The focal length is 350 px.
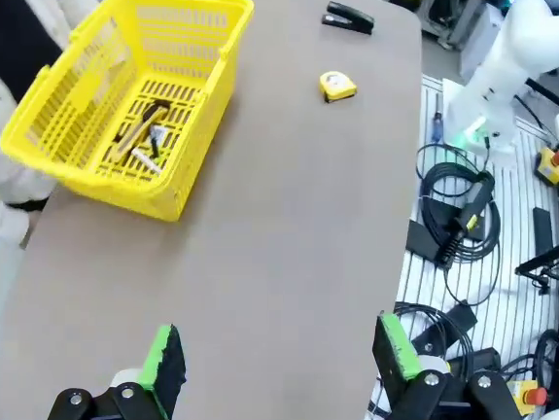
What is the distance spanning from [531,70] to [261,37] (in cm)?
56.9

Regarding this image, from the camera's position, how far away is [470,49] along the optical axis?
1.778m

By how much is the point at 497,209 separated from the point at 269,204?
0.566m

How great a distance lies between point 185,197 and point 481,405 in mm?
480

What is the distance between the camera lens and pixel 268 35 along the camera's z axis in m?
0.696

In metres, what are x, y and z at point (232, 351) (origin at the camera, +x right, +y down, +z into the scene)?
(-0.063, 0.195, 0.456)

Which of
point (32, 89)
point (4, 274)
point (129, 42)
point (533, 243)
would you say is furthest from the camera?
point (4, 274)

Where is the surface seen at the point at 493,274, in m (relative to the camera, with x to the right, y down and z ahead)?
(0.478, 0.140, 0.675)

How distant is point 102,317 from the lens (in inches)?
17.95

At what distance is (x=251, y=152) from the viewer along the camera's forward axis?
22.76 inches

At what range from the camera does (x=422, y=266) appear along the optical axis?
672mm

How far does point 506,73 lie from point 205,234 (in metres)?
0.698

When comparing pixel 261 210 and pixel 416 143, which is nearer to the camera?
pixel 261 210

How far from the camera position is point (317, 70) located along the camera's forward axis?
2.174 ft

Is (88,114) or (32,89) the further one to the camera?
(88,114)

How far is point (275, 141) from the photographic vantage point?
58.9 centimetres

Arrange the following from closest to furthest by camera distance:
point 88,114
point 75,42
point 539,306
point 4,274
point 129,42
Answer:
point 75,42, point 88,114, point 129,42, point 539,306, point 4,274

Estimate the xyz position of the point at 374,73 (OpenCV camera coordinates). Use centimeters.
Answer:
(19.8, -28.2, 67.4)

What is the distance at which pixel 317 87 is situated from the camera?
0.644 meters

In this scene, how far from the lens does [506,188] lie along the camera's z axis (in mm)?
766

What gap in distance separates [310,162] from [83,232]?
39.0 centimetres

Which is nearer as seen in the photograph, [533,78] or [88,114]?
[88,114]

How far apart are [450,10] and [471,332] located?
2.199 metres
